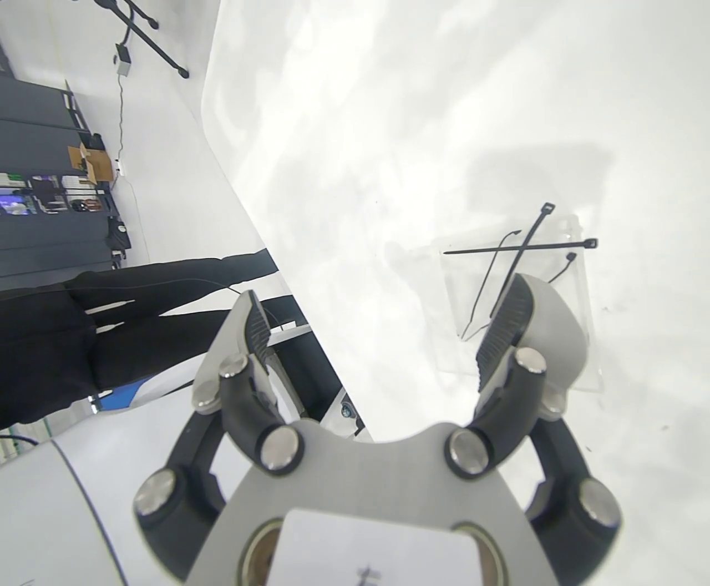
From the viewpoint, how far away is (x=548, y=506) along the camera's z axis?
6.2cm

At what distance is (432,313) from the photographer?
220 millimetres

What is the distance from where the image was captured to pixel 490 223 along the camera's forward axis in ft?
0.572

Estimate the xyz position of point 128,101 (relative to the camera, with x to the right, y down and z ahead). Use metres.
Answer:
(-2.304, -1.605, 2.299)

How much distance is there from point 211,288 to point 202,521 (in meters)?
1.083

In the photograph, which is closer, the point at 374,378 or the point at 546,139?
the point at 546,139

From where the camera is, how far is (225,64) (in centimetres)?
30.2

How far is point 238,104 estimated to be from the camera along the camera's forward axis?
12.06 inches

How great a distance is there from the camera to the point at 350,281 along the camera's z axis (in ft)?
0.888

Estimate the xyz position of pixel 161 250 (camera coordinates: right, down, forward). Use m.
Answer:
(-2.495, -0.274, 2.873)

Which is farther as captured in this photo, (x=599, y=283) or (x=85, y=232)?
(x=85, y=232)

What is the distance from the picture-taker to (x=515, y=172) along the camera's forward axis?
0.159 meters

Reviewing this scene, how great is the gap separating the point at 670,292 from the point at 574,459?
0.127m

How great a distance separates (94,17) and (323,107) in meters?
3.977

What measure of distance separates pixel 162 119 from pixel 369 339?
2798mm

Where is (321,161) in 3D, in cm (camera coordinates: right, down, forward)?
(-5.6, -11.6, 25.3)

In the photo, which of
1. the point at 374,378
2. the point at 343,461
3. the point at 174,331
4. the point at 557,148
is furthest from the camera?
the point at 174,331

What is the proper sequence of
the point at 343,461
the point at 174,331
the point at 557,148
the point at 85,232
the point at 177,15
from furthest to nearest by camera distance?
the point at 85,232
the point at 177,15
the point at 174,331
the point at 557,148
the point at 343,461

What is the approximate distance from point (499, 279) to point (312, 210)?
0.205m

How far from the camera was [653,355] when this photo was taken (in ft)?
0.462

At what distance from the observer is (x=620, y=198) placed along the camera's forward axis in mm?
134

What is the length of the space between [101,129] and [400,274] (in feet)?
15.096
